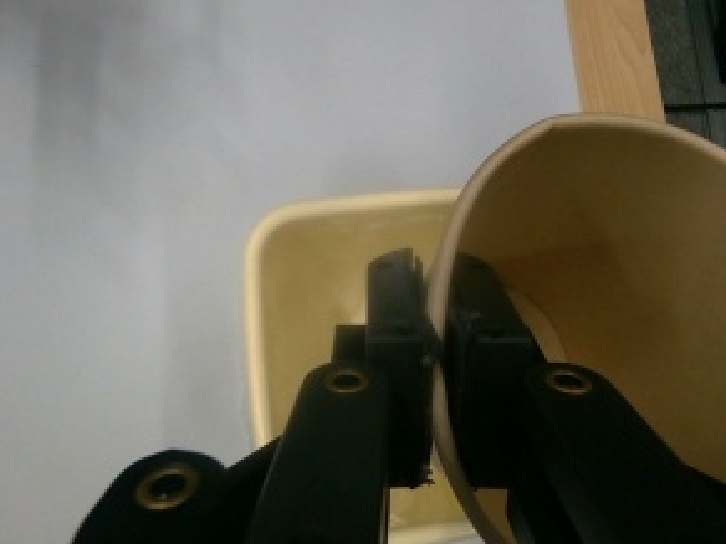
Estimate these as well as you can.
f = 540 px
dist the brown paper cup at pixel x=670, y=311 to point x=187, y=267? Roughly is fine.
They're about 31 centimeters apart.
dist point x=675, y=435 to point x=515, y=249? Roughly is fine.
They're about 7 centimeters apart.
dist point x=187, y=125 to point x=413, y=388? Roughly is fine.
They're about 37 centimeters apart.
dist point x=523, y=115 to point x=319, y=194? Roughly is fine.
They're about 18 centimeters apart.
